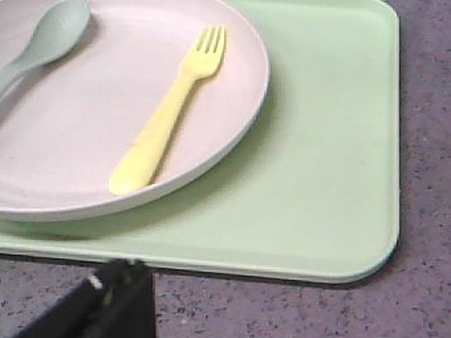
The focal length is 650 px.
Input: how much distance between gripper fingers and the plate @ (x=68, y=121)
Answer in mm. Answer in a sentence.
Output: I'd put it at 334 mm.
Input: How far forward of the tool tip is the tray @ (x=301, y=204), along the tool axis? Answer in mm. Tell me briefly.
Output: Estimated 226 mm.
Input: Need the left-right offset of the tray @ (x=301, y=204) wrt the fingertips. Answer in mm. Tell me briefly.
Output: About 9 mm to the left, I think.
